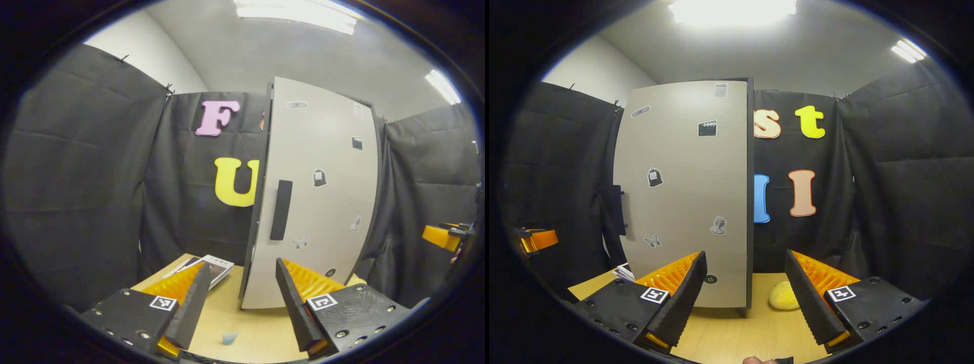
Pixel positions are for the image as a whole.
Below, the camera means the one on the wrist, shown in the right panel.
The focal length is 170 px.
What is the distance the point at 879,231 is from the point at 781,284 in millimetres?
549

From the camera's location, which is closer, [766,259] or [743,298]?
[743,298]

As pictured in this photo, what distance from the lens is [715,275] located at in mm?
405

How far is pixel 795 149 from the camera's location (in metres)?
0.957

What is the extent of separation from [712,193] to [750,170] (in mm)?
121

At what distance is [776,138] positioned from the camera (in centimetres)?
97.8

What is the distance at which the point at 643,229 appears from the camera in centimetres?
39.8

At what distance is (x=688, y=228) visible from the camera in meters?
0.407

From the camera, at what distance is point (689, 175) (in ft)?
1.361

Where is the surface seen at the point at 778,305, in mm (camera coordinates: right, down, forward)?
(178, 565, 452)

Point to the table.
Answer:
(744, 333)

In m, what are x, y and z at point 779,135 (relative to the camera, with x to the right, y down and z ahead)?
(0.307, -0.342, 0.978)

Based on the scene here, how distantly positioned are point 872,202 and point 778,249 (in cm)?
64.9

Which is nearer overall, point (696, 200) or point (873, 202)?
point (696, 200)

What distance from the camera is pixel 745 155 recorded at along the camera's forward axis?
41.1cm

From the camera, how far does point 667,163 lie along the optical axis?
0.410 metres

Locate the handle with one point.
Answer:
(618, 209)

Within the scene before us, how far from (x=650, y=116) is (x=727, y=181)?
323mm

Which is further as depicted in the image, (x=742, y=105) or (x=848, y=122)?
(x=848, y=122)
